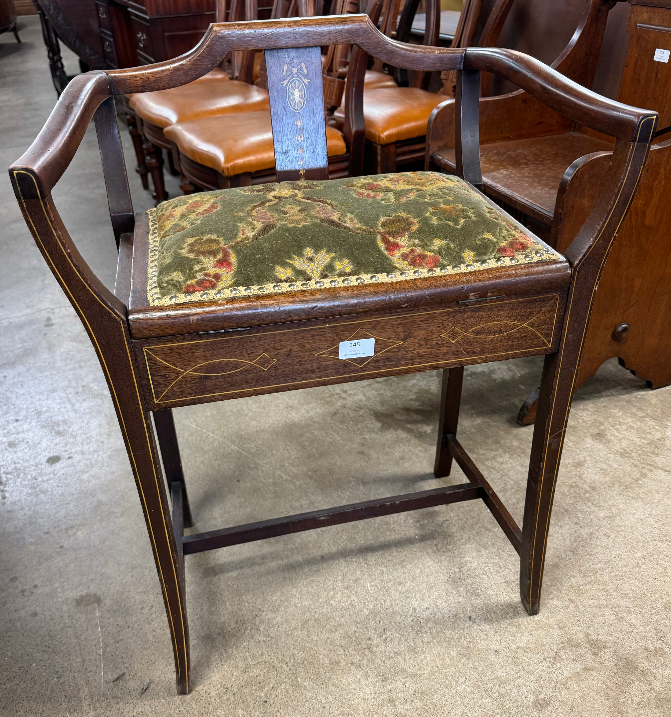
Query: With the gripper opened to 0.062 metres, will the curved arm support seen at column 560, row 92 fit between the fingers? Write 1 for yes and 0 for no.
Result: 1
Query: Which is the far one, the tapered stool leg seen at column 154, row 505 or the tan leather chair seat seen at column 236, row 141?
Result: The tan leather chair seat.
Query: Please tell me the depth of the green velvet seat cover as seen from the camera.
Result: 1.23 metres.
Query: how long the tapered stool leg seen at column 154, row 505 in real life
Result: 0.42 metres.
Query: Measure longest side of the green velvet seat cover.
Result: 0.49 metres.
